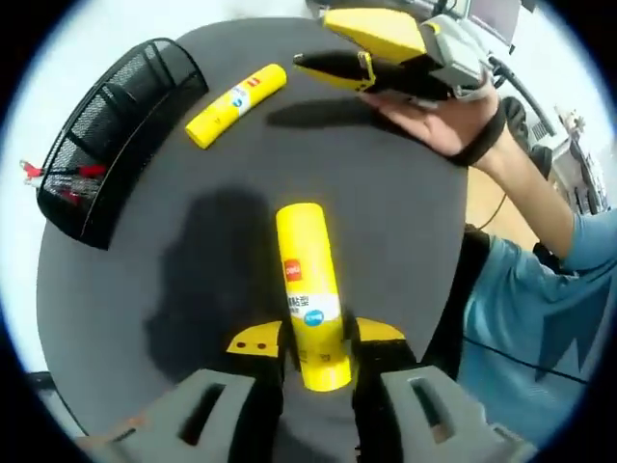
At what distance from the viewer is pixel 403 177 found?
0.512 ft

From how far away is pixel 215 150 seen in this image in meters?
0.160

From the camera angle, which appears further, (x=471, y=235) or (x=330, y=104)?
(x=471, y=235)

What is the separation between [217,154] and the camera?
159 millimetres

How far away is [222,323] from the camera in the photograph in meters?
0.124

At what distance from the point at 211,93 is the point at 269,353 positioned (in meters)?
0.267

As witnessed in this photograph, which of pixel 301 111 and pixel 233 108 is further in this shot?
pixel 301 111

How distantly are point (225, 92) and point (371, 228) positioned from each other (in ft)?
0.725

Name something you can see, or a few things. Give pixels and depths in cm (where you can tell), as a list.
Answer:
- yellow glue stick (310, 289): 10.8 cm
- black mesh holder (116, 125)
- round black table (405, 231): 14.4 cm

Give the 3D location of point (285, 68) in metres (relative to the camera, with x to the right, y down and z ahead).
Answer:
(-0.033, -0.206, 0.196)

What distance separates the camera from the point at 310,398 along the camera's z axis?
11.1 cm

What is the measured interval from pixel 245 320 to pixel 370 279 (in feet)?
0.300

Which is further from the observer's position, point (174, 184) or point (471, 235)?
point (471, 235)

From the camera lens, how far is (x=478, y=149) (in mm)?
134

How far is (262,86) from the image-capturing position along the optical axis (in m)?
0.157

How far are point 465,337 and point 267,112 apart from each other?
1.587 ft

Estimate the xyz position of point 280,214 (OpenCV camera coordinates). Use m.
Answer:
(-0.019, -0.010, 0.120)

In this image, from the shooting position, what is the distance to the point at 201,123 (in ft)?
0.454
